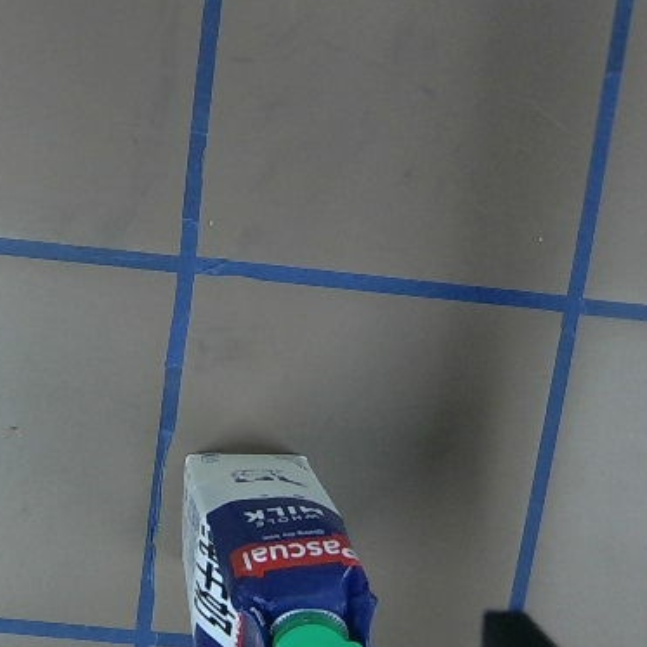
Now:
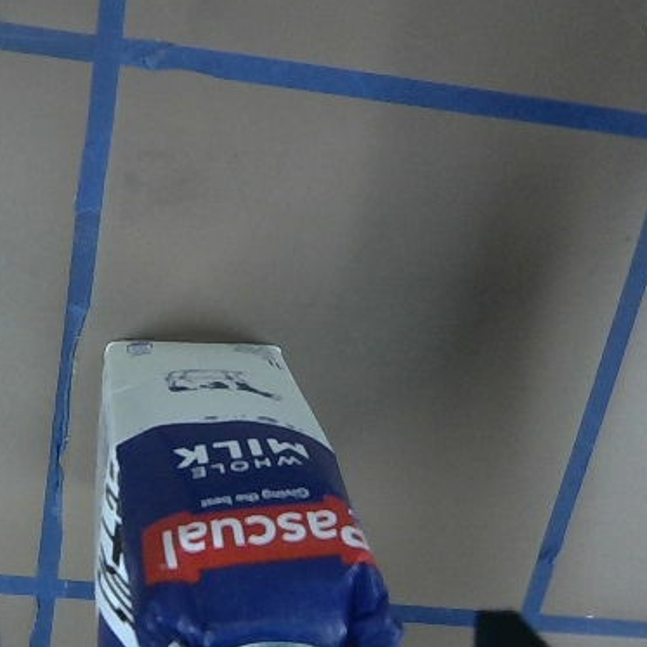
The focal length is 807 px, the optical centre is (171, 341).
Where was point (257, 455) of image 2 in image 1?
[293, 514]
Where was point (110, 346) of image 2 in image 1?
[188, 457]
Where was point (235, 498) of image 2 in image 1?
[281, 535]
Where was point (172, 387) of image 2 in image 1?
[237, 480]
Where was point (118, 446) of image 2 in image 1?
[207, 514]
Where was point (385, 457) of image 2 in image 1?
[386, 536]
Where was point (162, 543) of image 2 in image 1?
[242, 558]
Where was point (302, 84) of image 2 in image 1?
[313, 282]
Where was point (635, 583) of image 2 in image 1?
[586, 634]
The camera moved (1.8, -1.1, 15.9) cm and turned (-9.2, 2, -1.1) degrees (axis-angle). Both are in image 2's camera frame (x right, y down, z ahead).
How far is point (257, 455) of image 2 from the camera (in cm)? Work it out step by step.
Match in image 1: (293, 514)
Lens distortion: small
Corrected for the turn = (293, 514) rotated by (9.2, -2, 1.1) degrees = (260, 383)
Disparity in y = 383 - 455 = -72 px
Pixels from centre = 383 - 341 = 42 px
Depth = (focal length × move down - pixels from centre × move ahead) / disparity = (807 × (-1.1) - 42 × 15.9) / (-72) = (-887.7 - 667.8) / (-72) = -1555.5 / (-72) = 21.6 cm
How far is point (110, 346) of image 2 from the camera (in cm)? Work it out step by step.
Match in image 1: (188, 457)
Lens distortion: small
Corrected for the turn = (188, 457) rotated by (9.2, -2, 1.1) degrees = (159, 327)
Disparity in x = 159 - 110 = 49 px
Pixels from centre = 159 - 171 = -12 px
Depth = (focal length × move right - pixels from centre × move ahead) / disparity = (807 × 1.8 - (-12) × 15.9) / 49 = (1452.6 - (-190.8)) / 49 = 1643.4 / 49 = 33.5 cm
